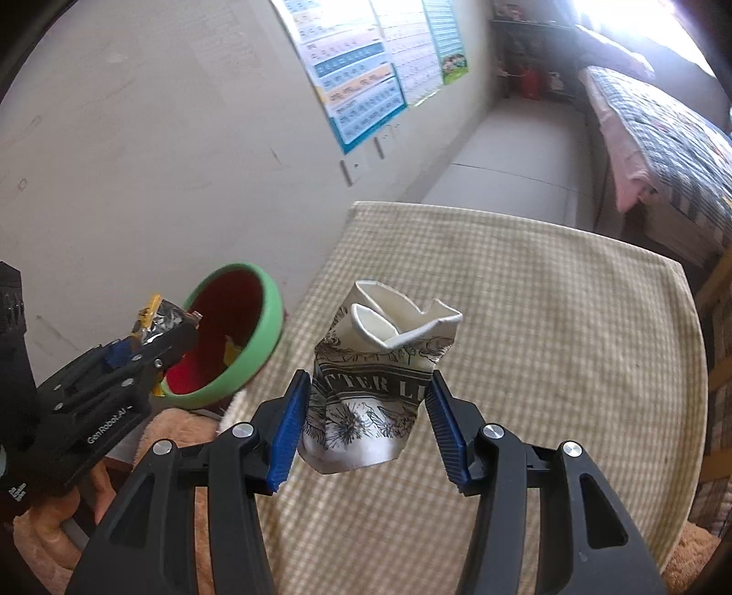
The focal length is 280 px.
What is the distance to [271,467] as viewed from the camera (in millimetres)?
66

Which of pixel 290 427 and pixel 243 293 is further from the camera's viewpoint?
pixel 243 293

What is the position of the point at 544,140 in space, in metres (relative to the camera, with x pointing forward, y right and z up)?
(1.150, 1.015, 0.962)

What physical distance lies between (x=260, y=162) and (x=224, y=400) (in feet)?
1.637

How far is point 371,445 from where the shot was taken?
10.2cm

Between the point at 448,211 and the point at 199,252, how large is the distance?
481 millimetres

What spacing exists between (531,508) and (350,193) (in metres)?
0.839

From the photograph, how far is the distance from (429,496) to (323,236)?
27.68 inches

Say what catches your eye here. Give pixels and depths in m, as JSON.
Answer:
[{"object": "desk", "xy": [549, 321], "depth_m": 0.254}, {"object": "crushed paper cup", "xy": [380, 380], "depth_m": 0.108}]

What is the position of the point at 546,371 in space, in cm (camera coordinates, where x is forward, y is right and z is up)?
(22.9, 17.5, -6.1)

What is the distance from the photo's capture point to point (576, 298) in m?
0.253

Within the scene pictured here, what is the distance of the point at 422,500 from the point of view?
0.204 m

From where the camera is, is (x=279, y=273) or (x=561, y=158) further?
(x=561, y=158)

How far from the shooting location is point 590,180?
0.899 m

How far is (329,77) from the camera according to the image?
552 millimetres

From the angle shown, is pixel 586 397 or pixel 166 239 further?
pixel 166 239

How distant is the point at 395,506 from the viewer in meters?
0.207

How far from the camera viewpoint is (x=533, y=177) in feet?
3.307
